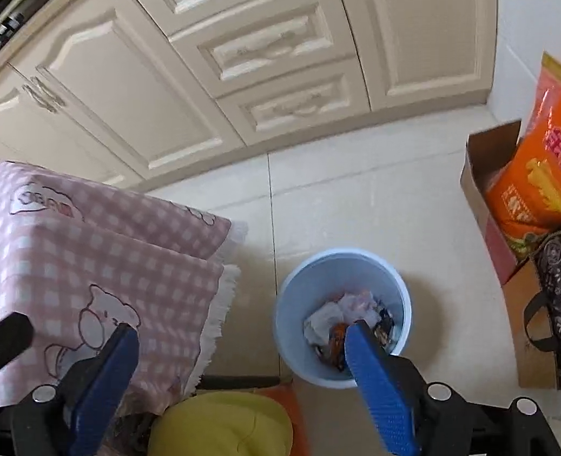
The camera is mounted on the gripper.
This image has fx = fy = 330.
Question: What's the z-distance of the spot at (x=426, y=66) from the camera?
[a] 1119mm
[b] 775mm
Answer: [b]

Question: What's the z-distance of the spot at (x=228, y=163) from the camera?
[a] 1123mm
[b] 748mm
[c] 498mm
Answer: [a]

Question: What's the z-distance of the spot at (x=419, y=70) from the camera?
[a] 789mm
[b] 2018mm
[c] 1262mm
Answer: [a]

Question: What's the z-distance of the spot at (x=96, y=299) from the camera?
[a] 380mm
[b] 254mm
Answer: [b]

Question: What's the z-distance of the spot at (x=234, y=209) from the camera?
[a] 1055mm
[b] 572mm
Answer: [a]

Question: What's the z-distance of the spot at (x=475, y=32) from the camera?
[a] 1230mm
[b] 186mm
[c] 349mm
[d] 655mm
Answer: [d]

